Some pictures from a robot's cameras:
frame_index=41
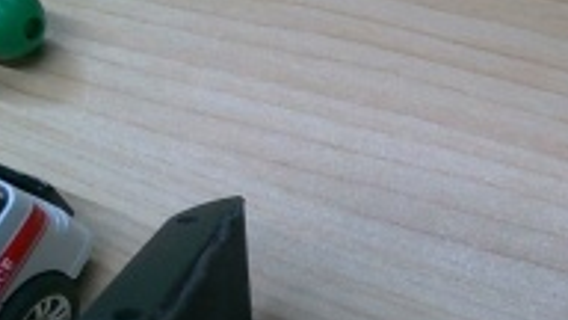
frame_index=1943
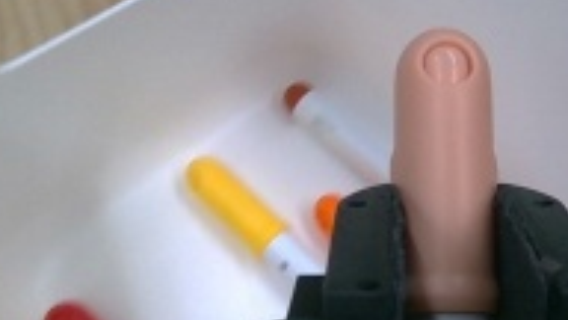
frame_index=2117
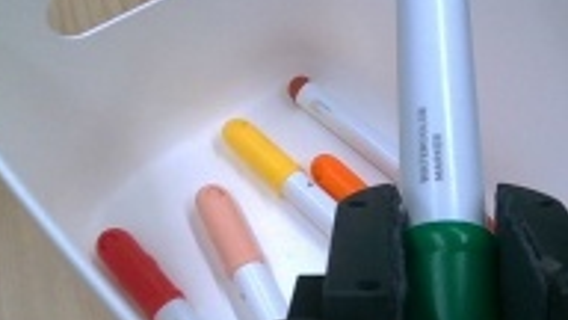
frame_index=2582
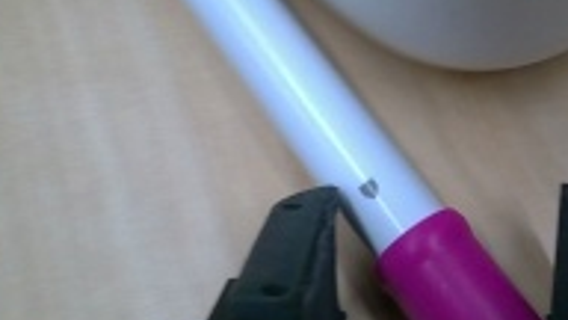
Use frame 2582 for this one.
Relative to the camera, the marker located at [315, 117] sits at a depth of 11.0cm.
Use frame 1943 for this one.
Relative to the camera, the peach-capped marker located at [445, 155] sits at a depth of 9.7cm.
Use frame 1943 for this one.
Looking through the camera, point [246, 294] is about 25.1cm away.
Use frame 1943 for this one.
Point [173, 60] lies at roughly 24.0cm from the camera.
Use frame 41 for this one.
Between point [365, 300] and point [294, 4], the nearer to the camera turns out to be point [365, 300].
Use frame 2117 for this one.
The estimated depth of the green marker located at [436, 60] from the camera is 12.6cm.
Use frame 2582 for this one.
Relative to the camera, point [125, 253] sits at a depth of 11.8cm.
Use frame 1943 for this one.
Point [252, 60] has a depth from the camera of 27.1cm.
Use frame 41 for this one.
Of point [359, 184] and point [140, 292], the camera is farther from point [359, 184].
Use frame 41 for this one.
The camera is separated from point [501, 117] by 12.2cm.
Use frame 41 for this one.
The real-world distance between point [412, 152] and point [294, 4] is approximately 4.7cm.
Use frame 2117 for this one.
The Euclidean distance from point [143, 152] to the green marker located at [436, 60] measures 22.0cm.
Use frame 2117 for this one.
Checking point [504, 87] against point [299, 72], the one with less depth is point [504, 87].
